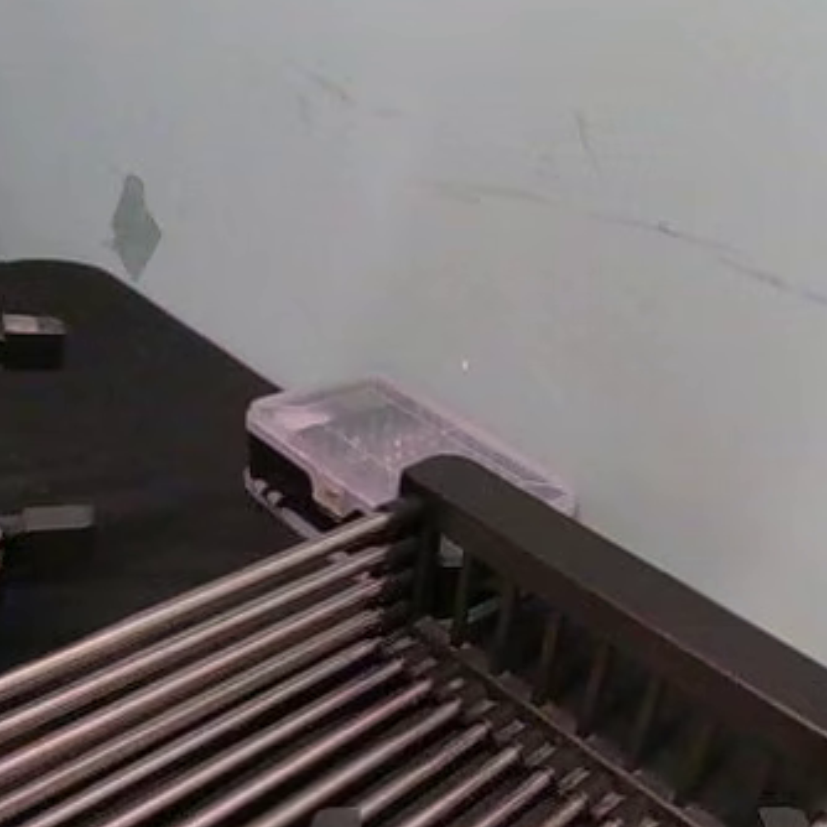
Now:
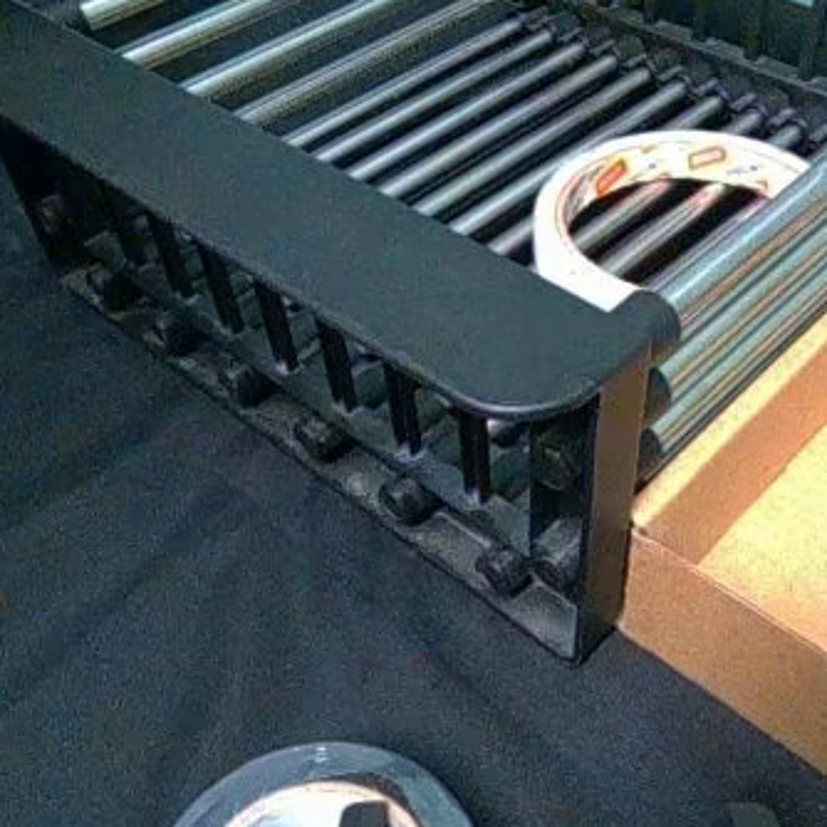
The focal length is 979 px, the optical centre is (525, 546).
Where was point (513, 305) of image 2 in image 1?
out of view
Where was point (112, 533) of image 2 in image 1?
out of view
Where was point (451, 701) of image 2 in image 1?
out of view
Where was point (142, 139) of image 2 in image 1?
out of view
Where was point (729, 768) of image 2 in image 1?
out of view
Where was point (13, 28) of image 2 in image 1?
out of view
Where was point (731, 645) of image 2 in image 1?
out of view
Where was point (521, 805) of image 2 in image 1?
out of view
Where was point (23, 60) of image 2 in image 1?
out of view
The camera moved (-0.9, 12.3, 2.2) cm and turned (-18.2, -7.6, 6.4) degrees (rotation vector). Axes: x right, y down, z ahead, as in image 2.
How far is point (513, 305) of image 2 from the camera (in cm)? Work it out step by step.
Same point in image 1: out of view, so can't triangulate
Depth ≈ 15.2 cm
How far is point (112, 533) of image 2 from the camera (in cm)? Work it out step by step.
Same point in image 1: out of view, so can't triangulate
Depth ≈ 23.9 cm
